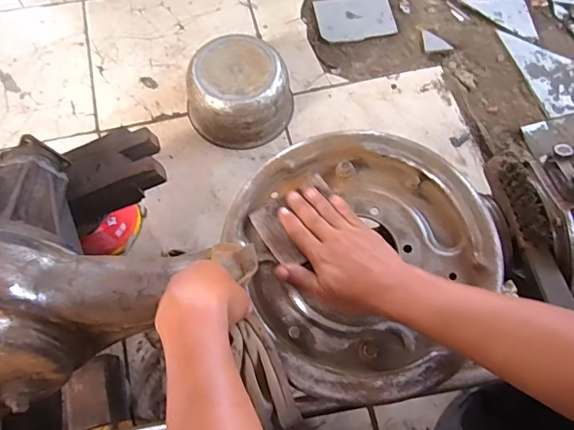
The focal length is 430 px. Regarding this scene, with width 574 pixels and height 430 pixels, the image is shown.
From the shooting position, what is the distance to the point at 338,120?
968 millimetres

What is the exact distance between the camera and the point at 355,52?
3.431ft

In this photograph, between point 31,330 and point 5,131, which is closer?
point 31,330

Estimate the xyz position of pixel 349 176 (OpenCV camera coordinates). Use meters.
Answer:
(0.074, -0.046, 0.513)

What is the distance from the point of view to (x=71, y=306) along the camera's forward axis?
45.5 centimetres

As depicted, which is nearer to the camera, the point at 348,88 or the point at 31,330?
the point at 31,330

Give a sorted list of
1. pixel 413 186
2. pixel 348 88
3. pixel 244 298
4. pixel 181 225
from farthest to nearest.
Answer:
pixel 348 88
pixel 181 225
pixel 413 186
pixel 244 298

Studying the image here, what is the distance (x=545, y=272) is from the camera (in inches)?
19.11

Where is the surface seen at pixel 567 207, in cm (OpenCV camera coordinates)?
(30.7, -0.9, 47.5)

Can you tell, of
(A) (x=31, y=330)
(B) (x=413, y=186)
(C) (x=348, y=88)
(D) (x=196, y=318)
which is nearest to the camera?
(D) (x=196, y=318)

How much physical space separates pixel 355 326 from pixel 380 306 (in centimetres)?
6.6

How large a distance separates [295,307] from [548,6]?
1.099 metres

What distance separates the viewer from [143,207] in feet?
2.899

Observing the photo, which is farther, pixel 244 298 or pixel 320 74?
pixel 320 74

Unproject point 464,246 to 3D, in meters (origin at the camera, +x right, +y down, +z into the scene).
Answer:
(0.195, 0.035, 0.478)

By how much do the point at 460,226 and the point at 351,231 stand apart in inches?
5.03

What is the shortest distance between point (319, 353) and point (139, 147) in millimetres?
433

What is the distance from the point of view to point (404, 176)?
51.2cm

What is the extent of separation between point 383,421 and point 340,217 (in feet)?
1.475

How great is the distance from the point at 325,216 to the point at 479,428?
428 millimetres

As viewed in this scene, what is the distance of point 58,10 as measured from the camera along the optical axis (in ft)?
3.524

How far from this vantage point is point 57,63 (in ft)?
3.327

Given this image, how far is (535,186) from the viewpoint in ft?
1.674
